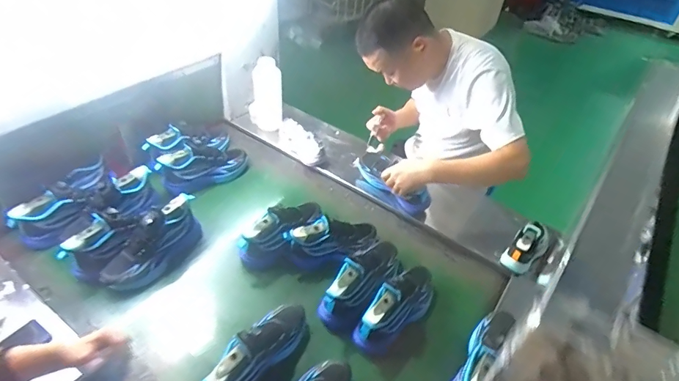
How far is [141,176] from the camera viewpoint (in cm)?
116.2

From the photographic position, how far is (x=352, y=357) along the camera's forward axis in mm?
887

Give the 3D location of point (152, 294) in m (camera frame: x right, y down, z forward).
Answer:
(-0.486, 0.271, 1.064)

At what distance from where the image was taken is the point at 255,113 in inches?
59.46

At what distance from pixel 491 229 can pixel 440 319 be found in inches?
19.61

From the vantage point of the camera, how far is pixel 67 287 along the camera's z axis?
1.020 m

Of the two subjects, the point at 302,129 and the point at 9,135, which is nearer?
the point at 9,135

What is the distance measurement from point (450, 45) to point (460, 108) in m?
0.180

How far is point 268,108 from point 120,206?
0.593 meters

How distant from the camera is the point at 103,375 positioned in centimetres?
64.7

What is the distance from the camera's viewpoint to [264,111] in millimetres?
1494

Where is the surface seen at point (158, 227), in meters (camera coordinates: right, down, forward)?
(-0.453, 0.093, 1.026)

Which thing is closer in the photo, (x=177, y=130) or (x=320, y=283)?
(x=320, y=283)

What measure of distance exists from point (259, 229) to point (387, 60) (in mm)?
571

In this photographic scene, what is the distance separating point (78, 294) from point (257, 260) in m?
0.455

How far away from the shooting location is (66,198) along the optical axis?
1094mm

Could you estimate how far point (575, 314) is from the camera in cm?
24.4

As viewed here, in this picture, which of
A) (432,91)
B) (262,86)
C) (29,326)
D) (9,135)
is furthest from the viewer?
(262,86)

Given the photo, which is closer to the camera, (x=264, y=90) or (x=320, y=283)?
(x=320, y=283)

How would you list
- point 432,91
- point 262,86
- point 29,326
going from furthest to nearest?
point 262,86 > point 432,91 > point 29,326

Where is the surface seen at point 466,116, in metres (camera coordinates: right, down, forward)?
(0.362, -0.212, 1.167)

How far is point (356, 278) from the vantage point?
94.0 centimetres

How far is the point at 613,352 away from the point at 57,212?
1.250 m
